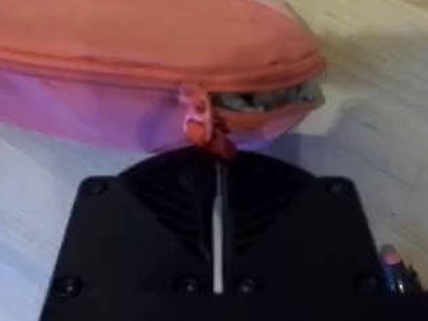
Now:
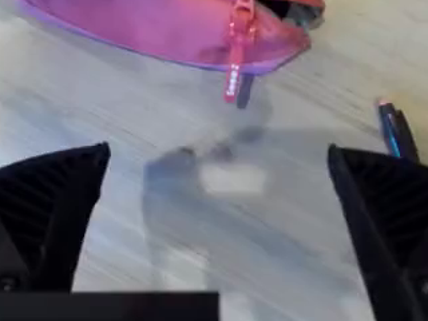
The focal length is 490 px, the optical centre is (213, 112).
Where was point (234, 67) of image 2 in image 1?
moved
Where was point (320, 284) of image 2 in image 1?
out of view
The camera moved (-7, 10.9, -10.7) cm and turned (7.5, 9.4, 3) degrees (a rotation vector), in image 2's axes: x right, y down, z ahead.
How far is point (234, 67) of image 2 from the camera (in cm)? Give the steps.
Same point in image 1: it moved, so can't triangulate
Depth ≈ 29.9 cm
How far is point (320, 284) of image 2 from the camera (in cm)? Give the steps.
Same point in image 1: out of view, so can't triangulate
Depth ≈ 35.8 cm
